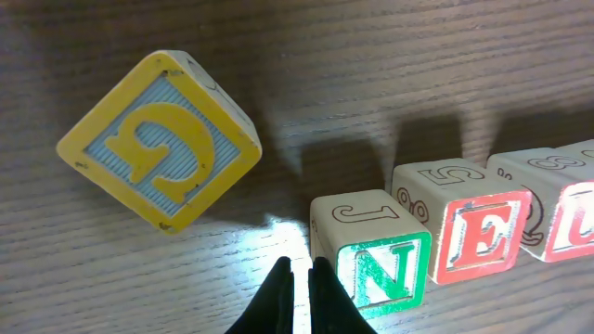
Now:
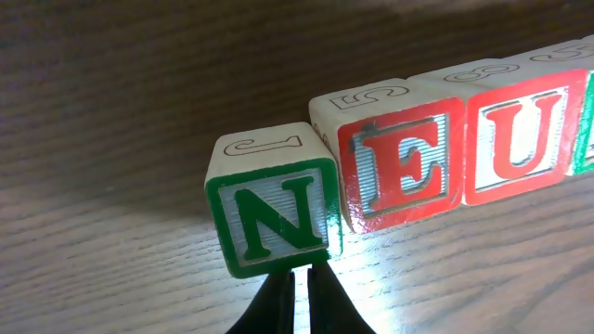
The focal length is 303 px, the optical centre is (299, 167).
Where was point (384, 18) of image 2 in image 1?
[550, 102]
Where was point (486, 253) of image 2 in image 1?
[573, 279]
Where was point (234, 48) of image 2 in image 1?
[453, 116]
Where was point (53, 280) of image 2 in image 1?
hidden
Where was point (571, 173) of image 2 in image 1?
out of view
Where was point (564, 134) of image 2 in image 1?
out of view
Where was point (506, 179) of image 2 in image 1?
moved
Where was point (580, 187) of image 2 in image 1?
out of view
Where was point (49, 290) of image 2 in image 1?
hidden
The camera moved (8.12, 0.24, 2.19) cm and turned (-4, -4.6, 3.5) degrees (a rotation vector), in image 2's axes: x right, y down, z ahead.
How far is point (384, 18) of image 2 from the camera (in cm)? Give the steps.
Match in image 1: (550, 102)
Lens distortion: small
Without the rotation = (550, 102) rotated by (4, 4.6, -3.5) degrees = (594, 56)
Parallax in x = 594 - 384 = 210 px
Pixels from centre = 594 - 299 = 295 px
Depth = (focal length · move right - pixels from centre · move ahead) / parallax = (303 · 8.12 - 295 · 2.19) / 210 = (2460.36 - 646.05) / 210 = 1814.31 / 210 = 8.6 cm
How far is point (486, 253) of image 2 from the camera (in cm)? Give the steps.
Match in image 1: (573, 279)
Lens distortion: small
Without the rotation = (573, 279) rotated by (4, 4.6, -3.5) degrees = (620, 245)
Parallax in x = 620 - 486 = 134 px
Pixels from centre = 620 - 299 = 321 px
Depth = (focal length · move right - pixels from centre · move ahead) / parallax = (303 · 8.12 - 321 · 2.19) / 134 = (2460.36 - 702.99) / 134 = 1757.37 / 134 = 13.1 cm
